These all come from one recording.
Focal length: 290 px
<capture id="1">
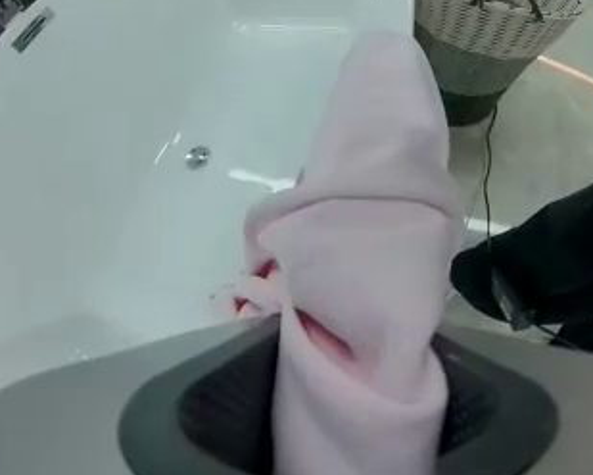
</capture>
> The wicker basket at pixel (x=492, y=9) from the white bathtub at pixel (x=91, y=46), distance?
84.7 cm
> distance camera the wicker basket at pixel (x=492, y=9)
34.8 cm
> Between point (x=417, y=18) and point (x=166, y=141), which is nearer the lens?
point (x=417, y=18)
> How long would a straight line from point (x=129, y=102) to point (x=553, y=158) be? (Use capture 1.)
121.1 cm
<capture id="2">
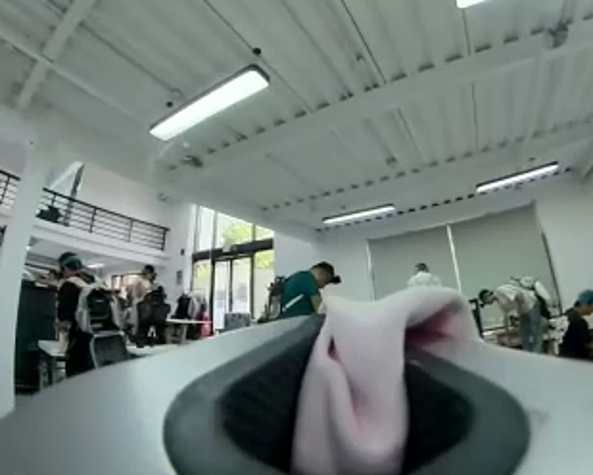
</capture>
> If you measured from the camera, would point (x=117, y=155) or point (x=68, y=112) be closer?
point (x=68, y=112)
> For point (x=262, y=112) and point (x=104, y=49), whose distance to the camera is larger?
point (x=262, y=112)
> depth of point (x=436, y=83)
188.6 cm
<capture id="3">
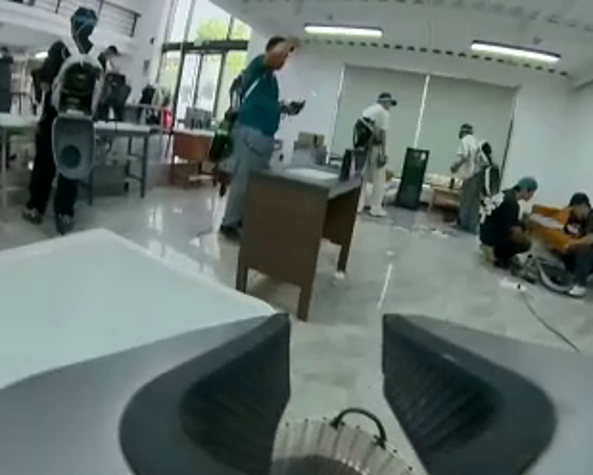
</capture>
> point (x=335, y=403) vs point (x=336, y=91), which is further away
point (x=336, y=91)
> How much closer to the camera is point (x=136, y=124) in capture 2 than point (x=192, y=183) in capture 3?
147.2 cm
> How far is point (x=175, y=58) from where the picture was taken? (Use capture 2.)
187.6 cm
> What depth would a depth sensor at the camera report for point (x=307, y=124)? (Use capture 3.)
532.4 cm
